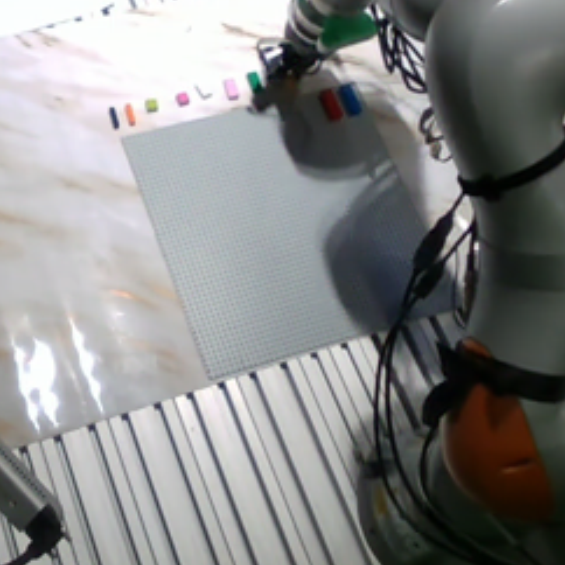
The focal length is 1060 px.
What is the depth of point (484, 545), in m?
1.140
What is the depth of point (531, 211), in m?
0.915
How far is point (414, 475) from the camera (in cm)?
119.0
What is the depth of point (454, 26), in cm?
88.9
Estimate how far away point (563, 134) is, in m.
0.902
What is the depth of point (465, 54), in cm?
87.8
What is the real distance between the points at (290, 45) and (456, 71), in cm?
60.8
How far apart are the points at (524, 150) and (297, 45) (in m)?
0.613
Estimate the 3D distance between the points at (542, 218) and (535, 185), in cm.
3.1
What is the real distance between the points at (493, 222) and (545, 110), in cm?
11.8
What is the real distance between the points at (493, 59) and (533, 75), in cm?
3.5
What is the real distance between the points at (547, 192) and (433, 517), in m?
0.438
